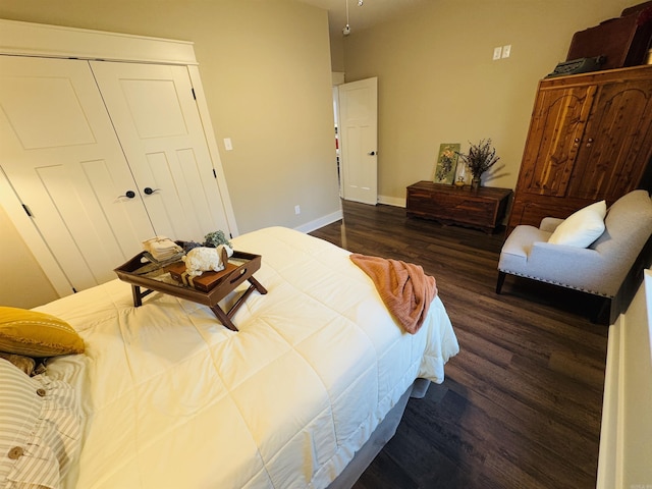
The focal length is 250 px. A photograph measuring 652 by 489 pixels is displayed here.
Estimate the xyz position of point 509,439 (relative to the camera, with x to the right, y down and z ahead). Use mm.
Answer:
(868, 921, 1169)

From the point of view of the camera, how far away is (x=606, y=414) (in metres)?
1.20

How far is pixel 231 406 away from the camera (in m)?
0.71

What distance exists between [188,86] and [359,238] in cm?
242

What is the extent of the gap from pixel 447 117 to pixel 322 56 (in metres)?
1.86

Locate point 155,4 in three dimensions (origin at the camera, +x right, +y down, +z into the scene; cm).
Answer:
(-136, -192, 198)

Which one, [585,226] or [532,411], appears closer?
[532,411]

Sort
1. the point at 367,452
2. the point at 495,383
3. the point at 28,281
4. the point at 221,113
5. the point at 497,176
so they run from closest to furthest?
the point at 367,452, the point at 495,383, the point at 28,281, the point at 221,113, the point at 497,176

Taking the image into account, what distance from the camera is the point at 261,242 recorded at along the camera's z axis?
69.1 inches

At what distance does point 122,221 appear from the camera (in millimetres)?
2205

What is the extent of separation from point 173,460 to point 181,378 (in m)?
0.25

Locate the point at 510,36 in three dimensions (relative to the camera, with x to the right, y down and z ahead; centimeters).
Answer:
(201, -227, 270)

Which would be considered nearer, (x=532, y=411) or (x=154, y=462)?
(x=154, y=462)

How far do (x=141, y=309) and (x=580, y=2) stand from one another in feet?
14.0

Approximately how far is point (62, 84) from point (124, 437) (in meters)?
2.41

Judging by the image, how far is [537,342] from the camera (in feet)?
5.32

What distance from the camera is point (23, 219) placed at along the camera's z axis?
5.95 feet

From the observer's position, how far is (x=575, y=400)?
129 centimetres

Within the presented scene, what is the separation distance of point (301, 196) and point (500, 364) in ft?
9.14

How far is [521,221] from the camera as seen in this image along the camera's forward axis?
2.63m

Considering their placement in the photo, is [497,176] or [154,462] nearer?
[154,462]

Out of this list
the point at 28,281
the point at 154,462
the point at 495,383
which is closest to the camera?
the point at 154,462

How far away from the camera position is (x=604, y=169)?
83.3 inches
